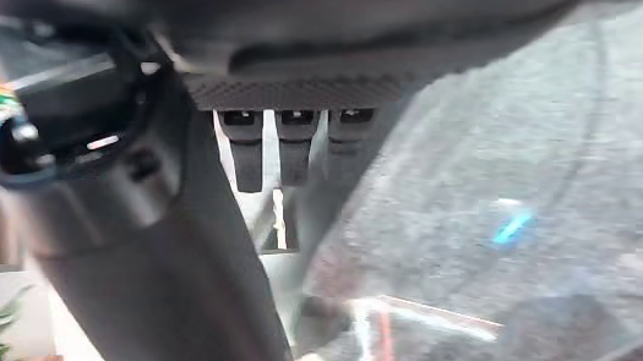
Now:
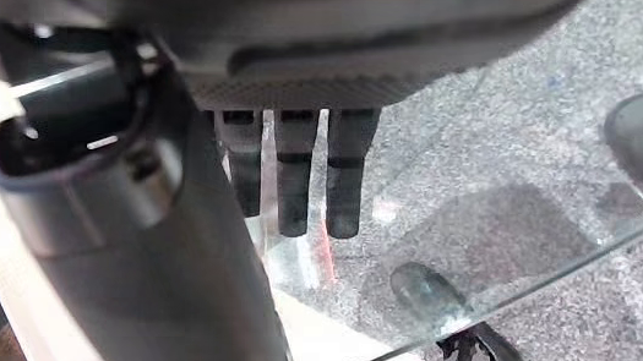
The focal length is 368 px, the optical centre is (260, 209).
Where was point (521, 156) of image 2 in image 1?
[608, 271]
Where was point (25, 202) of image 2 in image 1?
on the gripper
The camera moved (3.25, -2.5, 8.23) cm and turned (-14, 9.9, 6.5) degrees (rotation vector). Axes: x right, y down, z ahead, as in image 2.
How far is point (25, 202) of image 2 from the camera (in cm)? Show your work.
Match in image 1: it moves with the camera, so can't triangulate
Estimated depth ≈ 5.9 cm
